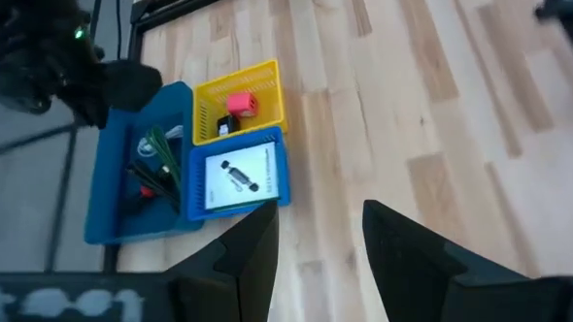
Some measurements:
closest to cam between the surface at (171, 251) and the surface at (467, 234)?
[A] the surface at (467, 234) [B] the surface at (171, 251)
[A] the surface at (467, 234)
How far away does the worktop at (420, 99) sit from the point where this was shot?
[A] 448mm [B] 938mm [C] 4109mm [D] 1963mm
[A] 448mm
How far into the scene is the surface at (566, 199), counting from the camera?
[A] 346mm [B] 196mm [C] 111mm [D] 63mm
[A] 346mm
